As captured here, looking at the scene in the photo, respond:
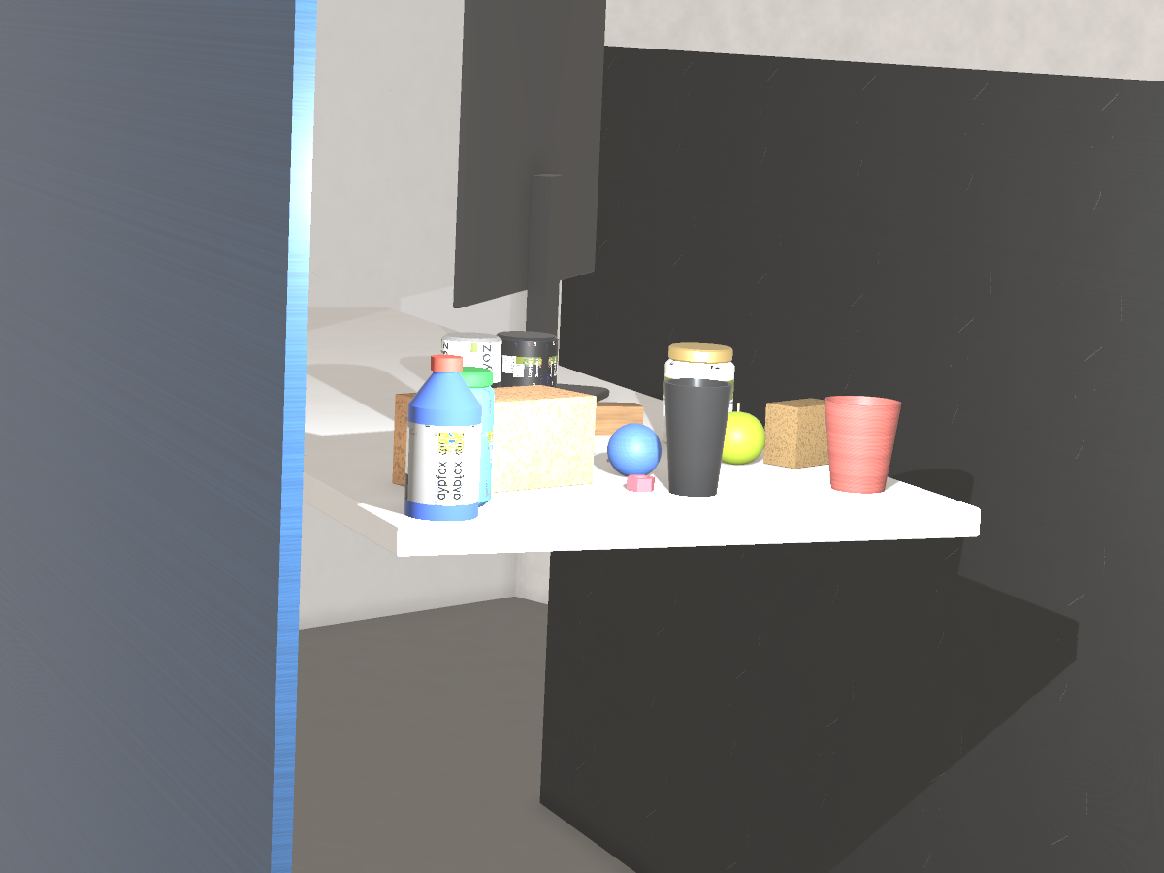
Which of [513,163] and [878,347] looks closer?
[513,163]

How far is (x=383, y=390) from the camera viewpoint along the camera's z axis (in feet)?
11.708

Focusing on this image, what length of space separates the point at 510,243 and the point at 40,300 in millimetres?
599

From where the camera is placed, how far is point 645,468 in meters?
2.948

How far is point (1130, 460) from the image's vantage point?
3.167 metres

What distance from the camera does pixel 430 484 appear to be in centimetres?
266.2

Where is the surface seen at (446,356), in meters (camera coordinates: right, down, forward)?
(-0.127, -0.075, 2.679)

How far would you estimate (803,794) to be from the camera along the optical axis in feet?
12.854

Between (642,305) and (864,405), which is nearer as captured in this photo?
(864,405)

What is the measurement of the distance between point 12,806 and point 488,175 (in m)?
1.104

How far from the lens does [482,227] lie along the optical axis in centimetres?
329.3

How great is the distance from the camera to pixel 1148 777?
10.314ft

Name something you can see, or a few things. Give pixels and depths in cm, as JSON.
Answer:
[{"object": "ball", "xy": [634, 450], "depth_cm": 293.8}, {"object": "cup", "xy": [695, 434], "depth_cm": 285.1}]

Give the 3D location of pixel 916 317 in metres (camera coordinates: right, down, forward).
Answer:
(0.423, -0.150, 3.608)

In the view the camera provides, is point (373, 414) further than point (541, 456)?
Yes

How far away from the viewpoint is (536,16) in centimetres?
343.6

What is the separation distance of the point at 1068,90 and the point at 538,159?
2.141ft

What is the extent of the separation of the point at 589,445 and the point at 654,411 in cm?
58.0
